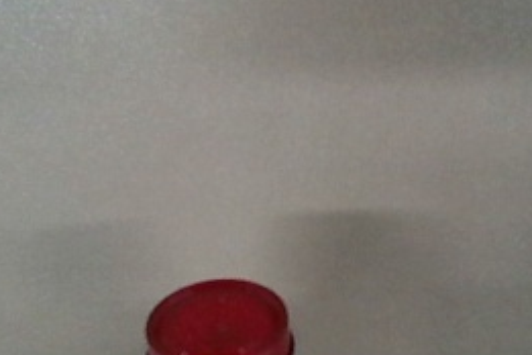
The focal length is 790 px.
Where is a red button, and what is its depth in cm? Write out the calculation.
Location: (217, 335)
Edges: (149, 340), (292, 340)
Size in the image = 292 - 149 = 143 px
Actual size ≈ 2.3 cm
Depth = focal length * actual size / size in the image = 790 * 2.3 / 143 = 12.7 cm
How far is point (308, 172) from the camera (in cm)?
18.5
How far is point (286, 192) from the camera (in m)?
0.187
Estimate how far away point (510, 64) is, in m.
0.178
